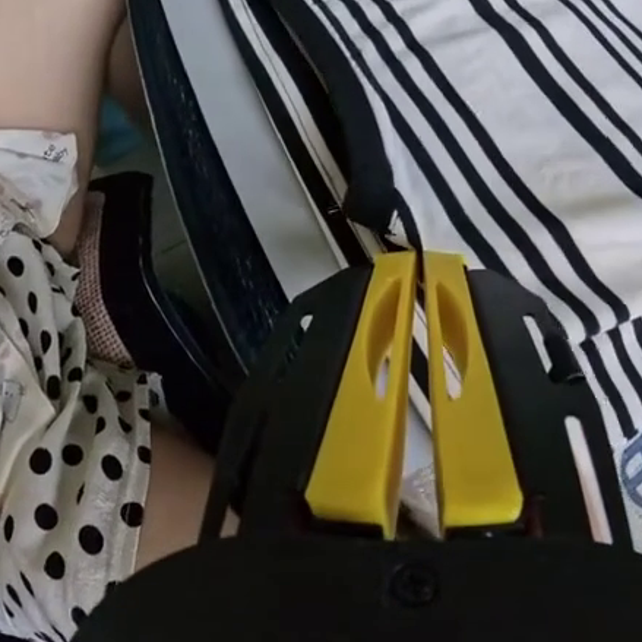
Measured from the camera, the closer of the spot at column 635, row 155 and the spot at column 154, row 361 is the spot at column 635, row 155.
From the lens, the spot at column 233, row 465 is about 0.073 m away.
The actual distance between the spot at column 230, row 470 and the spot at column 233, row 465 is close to 0.001 m.
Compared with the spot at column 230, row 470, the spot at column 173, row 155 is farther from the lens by 0.174 m.
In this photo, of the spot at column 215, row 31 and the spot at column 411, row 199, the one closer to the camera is the spot at column 411, row 199.
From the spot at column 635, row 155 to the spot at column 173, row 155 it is 0.293 m.
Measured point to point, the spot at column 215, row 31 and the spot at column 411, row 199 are 0.193 m apart.
